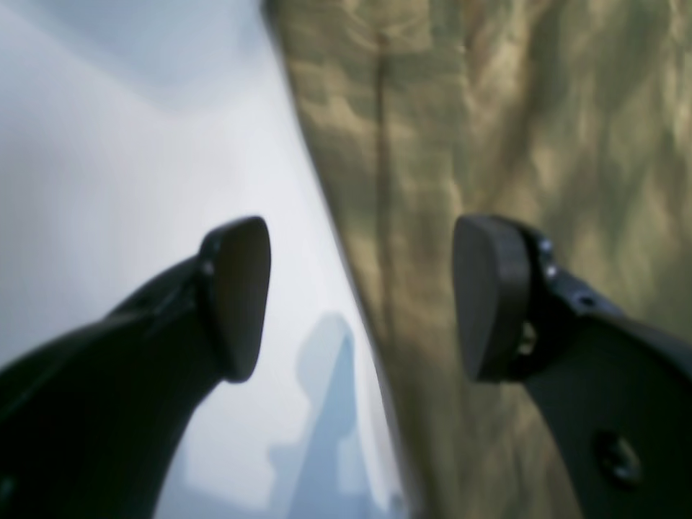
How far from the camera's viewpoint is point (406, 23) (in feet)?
0.796

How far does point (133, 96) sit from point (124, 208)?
0.066 metres

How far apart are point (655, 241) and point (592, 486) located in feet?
0.678

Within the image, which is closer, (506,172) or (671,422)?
(671,422)

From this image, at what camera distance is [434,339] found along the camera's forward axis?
0.192 metres

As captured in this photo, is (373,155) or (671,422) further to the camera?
(373,155)

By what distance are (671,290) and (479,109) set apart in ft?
0.494

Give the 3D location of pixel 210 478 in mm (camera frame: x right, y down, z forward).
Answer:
(-59, 96, 174)

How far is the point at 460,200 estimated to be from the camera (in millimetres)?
212

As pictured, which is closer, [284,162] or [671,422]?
[671,422]

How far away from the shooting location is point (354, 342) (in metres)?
0.192

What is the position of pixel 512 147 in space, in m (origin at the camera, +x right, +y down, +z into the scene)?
(0.097, -0.065, 0.223)

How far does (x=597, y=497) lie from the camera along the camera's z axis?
6.7cm

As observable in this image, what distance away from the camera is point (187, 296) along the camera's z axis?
0.080 metres

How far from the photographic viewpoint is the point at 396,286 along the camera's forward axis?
7.81 inches

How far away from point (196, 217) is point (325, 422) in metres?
0.120

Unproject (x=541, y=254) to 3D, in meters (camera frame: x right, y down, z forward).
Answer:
(0.041, -0.001, 0.079)

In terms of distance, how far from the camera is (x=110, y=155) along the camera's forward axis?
21.2 cm

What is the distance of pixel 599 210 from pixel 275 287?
187 mm

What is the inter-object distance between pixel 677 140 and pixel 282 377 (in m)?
0.277

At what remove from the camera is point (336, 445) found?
0.590 ft
